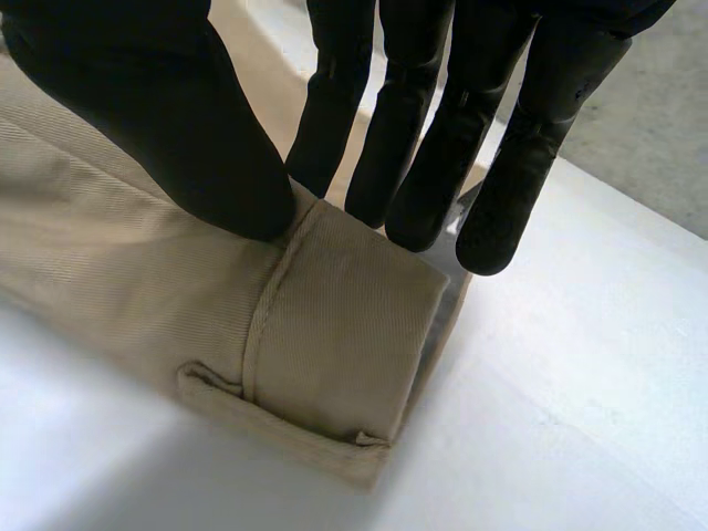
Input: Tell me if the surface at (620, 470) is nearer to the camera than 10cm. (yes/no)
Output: No.
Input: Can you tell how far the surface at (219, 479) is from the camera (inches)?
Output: About 5.2in.
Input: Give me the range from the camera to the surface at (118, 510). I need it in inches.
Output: About 4.7in.
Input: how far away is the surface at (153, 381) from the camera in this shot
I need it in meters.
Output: About 0.144m.
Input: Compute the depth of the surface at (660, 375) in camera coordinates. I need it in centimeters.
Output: About 25.9cm.
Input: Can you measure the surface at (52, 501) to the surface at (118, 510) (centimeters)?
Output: About 1.7cm.
